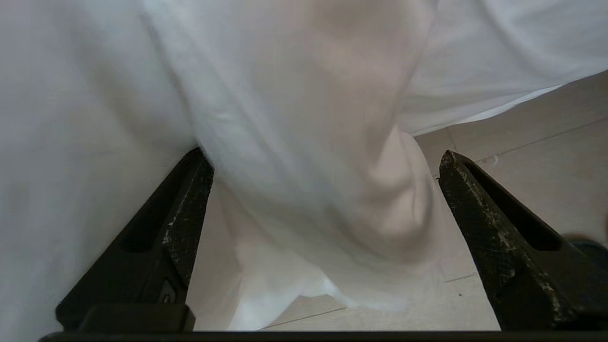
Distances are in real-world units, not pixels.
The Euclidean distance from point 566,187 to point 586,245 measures 10.1 cm.
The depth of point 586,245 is 52.1 cm.
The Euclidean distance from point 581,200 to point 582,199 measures 0.2 cm.
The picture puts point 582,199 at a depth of 53.4 cm.
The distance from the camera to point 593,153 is 53.0 cm.
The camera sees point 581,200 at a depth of 53.4 cm.
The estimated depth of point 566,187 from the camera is 53.9 cm.
